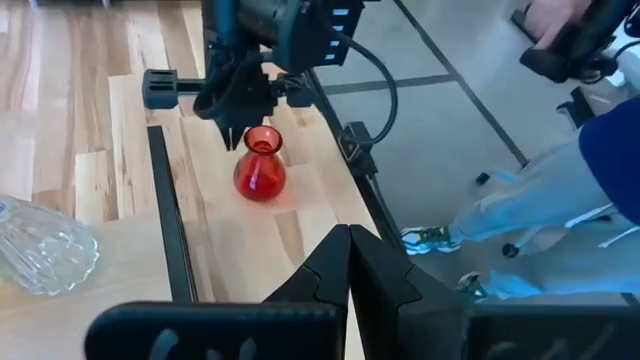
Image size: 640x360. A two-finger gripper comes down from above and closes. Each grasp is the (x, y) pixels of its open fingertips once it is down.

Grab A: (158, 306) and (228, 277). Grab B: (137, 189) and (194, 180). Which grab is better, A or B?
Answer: B

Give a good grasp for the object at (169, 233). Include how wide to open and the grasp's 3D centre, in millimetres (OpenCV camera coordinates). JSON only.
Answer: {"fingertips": [[146, 211], [195, 200]], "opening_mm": 33, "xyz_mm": [-108, 17, 232]}

